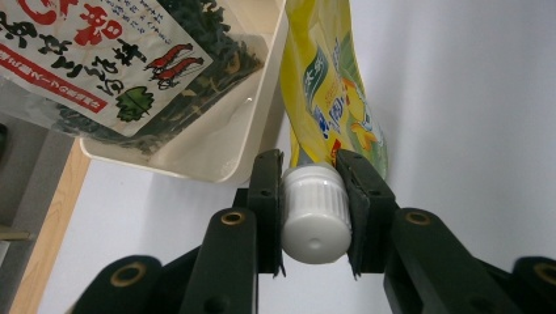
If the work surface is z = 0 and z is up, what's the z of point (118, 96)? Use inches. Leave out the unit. 4.6
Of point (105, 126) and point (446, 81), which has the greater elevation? point (105, 126)
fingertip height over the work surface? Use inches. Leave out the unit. 6.2
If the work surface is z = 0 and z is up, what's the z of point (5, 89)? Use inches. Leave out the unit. 6.6
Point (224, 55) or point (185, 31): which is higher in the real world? point (185, 31)
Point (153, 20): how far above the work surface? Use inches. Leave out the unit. 5.5
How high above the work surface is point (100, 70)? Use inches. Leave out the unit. 5.5
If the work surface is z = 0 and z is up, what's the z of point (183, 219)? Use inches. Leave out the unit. 0.0
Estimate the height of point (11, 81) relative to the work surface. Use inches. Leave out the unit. 6.6
